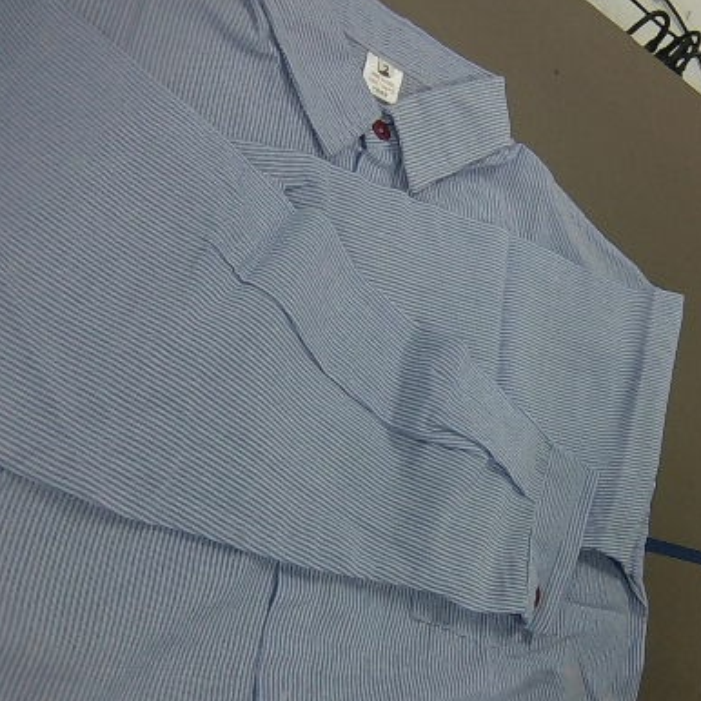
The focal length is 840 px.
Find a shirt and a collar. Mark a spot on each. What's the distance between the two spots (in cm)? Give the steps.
Shirt: at (220, 527), depth ≈ 33.2 cm
Collar: at (451, 122), depth ≈ 45.7 cm
Gap across the image ≈ 22.3 cm
Depth gap = 45.7 - 33.2 = 12.5 cm
Total distance = √(gap across the image² + depth gap²) = √(22.3² + 12.5²) = 25.6 cm
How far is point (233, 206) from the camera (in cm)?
36.4
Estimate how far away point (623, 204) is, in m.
0.567
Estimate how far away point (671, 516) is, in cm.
55.0
